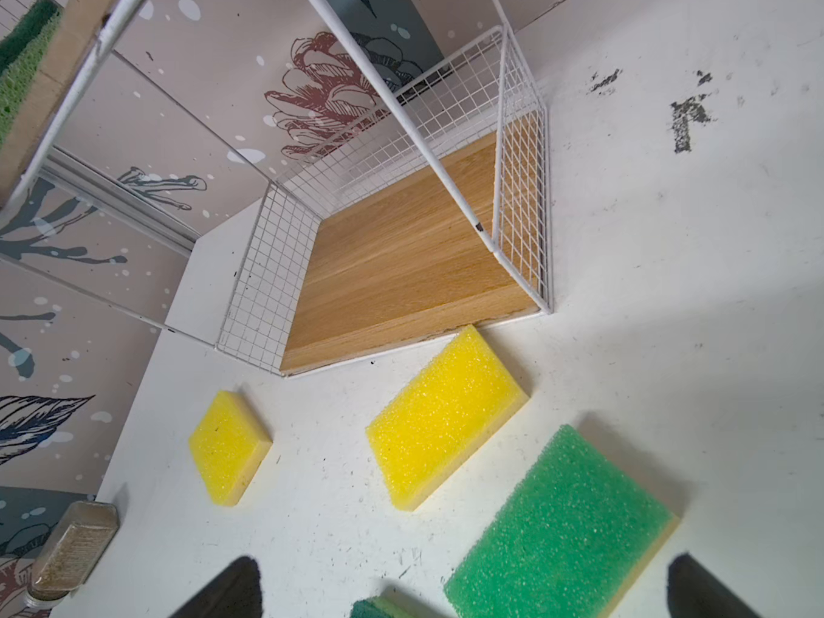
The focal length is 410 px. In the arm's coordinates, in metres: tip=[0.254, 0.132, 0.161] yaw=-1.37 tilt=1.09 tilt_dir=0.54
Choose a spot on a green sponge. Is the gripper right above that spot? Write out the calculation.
Green sponge: at (561, 552)
Going straight down, the gripper lands at: (612, 585)
Offset right in the picture ≈ -0.023 m
Offset up in the picture ≈ 0.014 m
Picture right, in the arm's axes = (cos(yaw), sin(yaw)) = (cos(-1.37), sin(-1.37)) = (0.199, -0.980)
Picture up, in the arm's axes = (-sin(yaw), cos(yaw)) = (0.980, 0.199)
Move = offset right × picture right + offset up × picture up = -0.023 × (0.199, -0.980) + 0.014 × (0.980, 0.199) = (0.009, 0.025) m
Target = tip + move = (0.254, 0.132) + (0.009, 0.025) = (0.263, 0.157) m
Distance to move = √(0.009² + 0.025²) = 0.027 m
Lined up (within 0.02 m)? 0.027 ≥ 0.02, so no
